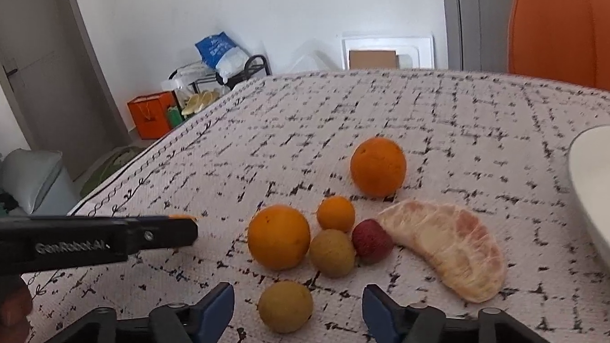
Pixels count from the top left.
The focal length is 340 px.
between the peeled pomelo segment located at x=447, y=235 and the brown round fruit located at x=286, y=302, the smaller one irl is the brown round fruit.
Centring the peeled pomelo segment located at x=447, y=235 horizontally in the photo means moving it to the left.
The way the brown round fruit located at x=286, y=302 must go, vertically in the frame, to land at the red round fruit located at x=372, y=241 is up.
Sliding the brown round fruit located at x=286, y=302 over to the small orange fruit located at x=379, y=159 would move it in the image in this vertical direction: up.
The answer for where the small orange fruit located at x=379, y=159 is vertically in the image relative to the peeled pomelo segment located at x=447, y=235 is up.
Moving the small orange fruit located at x=379, y=159 over to the brown round fruit located at x=286, y=302 requires a horizontal shift in the frame to the left.
